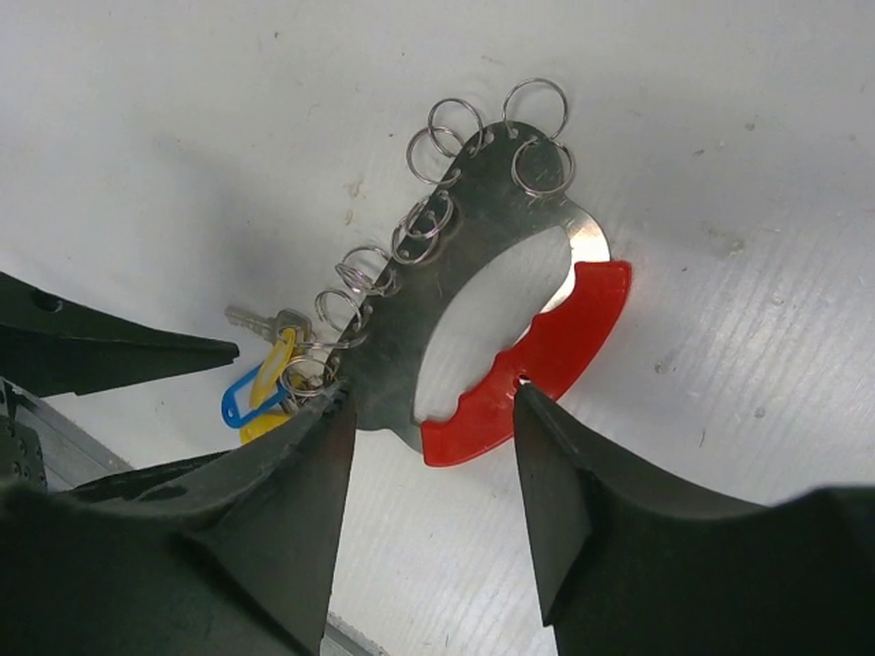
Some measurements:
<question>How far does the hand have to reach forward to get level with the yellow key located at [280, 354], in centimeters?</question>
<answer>7.3 centimeters</answer>
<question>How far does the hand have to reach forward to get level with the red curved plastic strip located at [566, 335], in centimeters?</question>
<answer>4.9 centimeters</answer>
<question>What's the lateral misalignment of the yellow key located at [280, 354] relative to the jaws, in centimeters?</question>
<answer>7.5 centimeters to the left</answer>
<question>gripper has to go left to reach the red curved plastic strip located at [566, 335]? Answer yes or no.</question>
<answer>no</answer>
